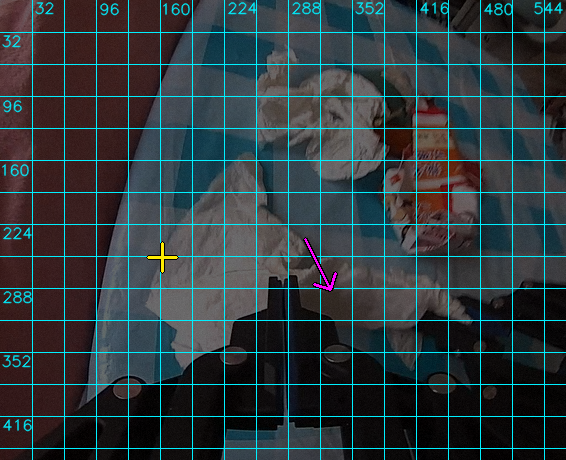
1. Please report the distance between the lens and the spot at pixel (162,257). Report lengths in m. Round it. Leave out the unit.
0.16
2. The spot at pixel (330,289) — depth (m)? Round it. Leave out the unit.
0.15
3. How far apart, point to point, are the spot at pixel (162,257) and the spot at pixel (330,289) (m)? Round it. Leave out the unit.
0.08
